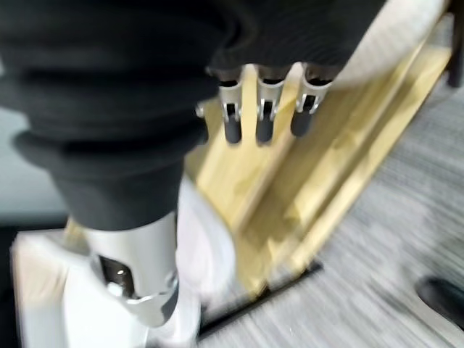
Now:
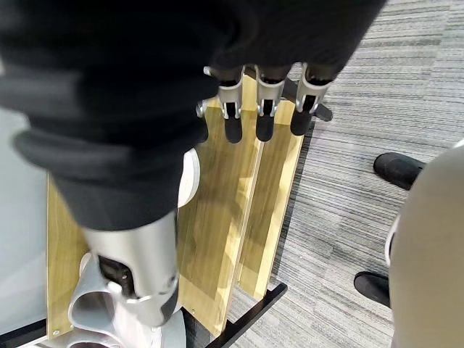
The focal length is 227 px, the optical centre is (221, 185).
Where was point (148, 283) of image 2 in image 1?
on the gripper
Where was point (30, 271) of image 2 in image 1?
hidden
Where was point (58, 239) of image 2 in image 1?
hidden
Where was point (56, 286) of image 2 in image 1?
hidden
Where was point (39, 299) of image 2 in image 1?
hidden
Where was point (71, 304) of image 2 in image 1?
hidden
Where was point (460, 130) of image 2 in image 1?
out of view
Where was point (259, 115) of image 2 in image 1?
on the gripper
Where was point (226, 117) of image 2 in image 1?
on the gripper
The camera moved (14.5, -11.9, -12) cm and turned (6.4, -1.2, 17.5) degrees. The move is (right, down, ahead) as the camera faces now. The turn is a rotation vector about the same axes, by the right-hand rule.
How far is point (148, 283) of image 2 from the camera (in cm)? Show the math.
Same point in image 1: it moves with the camera, so can't triangulate
Depth ≈ 6.2 cm
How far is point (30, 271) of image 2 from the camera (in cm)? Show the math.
Same point in image 1: hidden, so can't triangulate
Depth ≈ 38.5 cm
